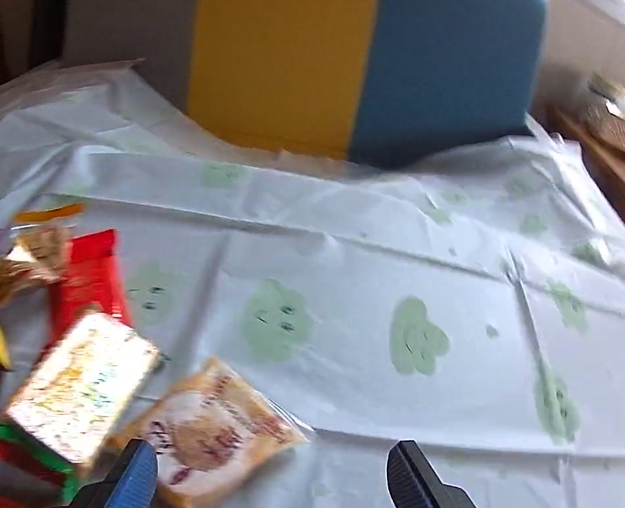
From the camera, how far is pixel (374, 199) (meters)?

0.391

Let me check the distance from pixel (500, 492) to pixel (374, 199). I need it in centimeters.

27.9

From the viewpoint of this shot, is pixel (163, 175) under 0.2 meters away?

Nope

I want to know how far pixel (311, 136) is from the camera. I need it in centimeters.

86.8

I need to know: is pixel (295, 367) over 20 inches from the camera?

Nope

